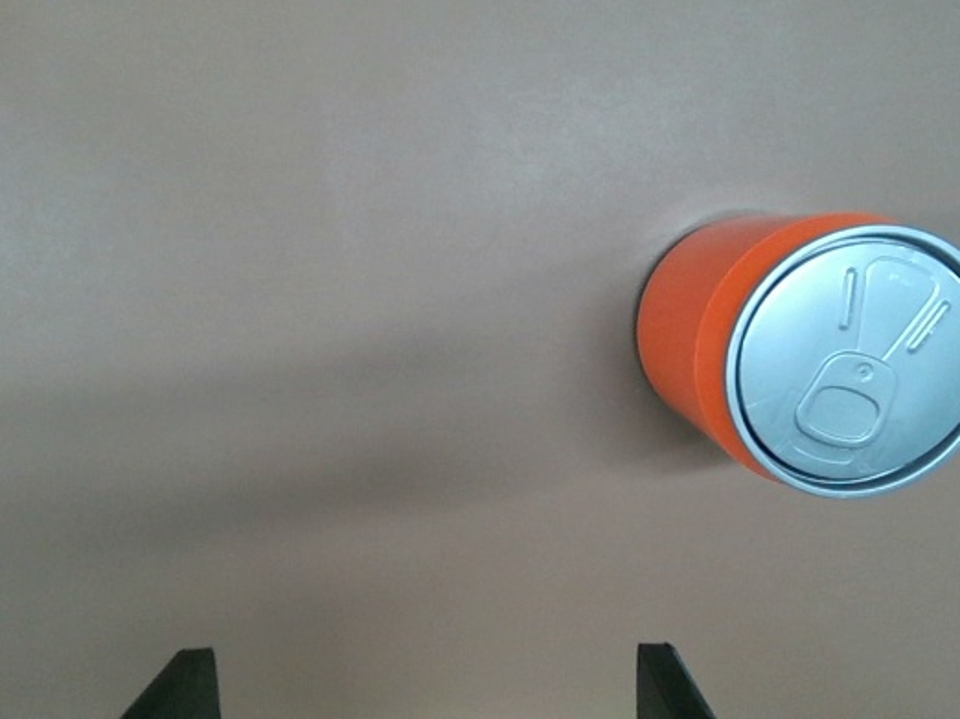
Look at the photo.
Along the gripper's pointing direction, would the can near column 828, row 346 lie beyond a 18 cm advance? yes
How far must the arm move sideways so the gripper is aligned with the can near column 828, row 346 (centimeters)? right by 22.2 cm
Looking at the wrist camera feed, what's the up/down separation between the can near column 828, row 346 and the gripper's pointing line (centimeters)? up by 5.9 cm
